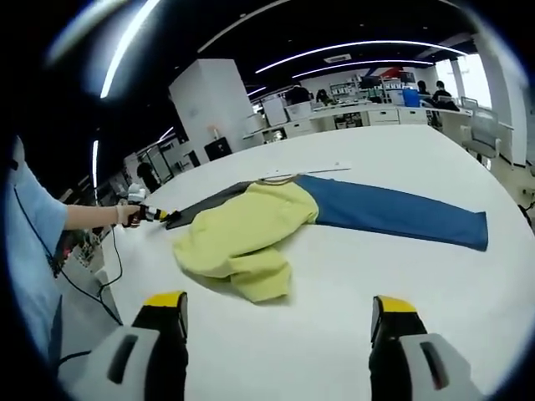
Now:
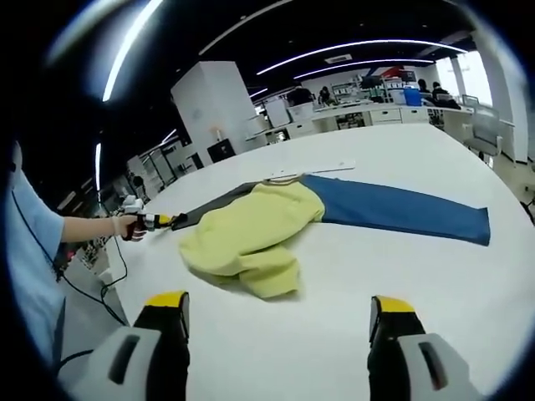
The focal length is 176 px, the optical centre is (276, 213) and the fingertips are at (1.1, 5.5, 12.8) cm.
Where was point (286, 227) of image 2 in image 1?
[278, 229]
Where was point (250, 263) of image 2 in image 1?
[241, 266]
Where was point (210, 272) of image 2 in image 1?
[202, 274]
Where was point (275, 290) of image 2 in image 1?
[265, 294]
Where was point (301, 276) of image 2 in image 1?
[293, 280]
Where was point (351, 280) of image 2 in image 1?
[344, 284]
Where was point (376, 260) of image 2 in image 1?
[371, 264]
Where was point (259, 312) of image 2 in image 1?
[251, 315]
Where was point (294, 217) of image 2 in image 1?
[287, 219]
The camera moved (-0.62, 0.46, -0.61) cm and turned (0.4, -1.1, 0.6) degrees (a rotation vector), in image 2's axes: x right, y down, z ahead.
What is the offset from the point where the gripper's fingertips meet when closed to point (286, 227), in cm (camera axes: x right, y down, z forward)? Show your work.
In image 1: (278, 229)
Lens distortion: small
Corrected for the turn = (278, 229) rotated by (-0.4, 1.1, -0.6) degrees = (282, 230)
Parallax in x = 282 - 286 = -4 px, too small to triangulate
Depth by eye ≈ 30.1 cm
Right of the camera = (x - centre x) × depth / focal length = (286 - 276) × 30.1 / 176 = 1.7 cm
Down from the camera = (y - centre y) × depth / focal length = (227 - 213) × 30.1 / 176 = 2.4 cm
Offset = (right, down, depth) - fingertips = (1.7, 2.4, 30.1) - (1.1, 5.5, 12.8) = (0.6, -3.1, 17.3) cm
Between the fingers? no
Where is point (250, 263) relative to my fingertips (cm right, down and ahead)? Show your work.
In image 1: (241, 266)
Lens distortion: small
Corrected for the turn = (241, 266) rotated by (-0.4, 1.1, -0.6) degrees = (245, 267)
Parallax in x = 245 - 250 = -5 px, too small to triangulate
Depth by eye ≈ 21.5 cm
Right of the camera ≈ -3.3 cm
Down from the camera ≈ 6.4 cm
Offset = (right, down, depth) - fingertips = (-3.3, 6.4, 21.5) - (1.1, 5.5, 12.8) = (-4.4, 0.9, 8.7) cm
Between the fingers? no
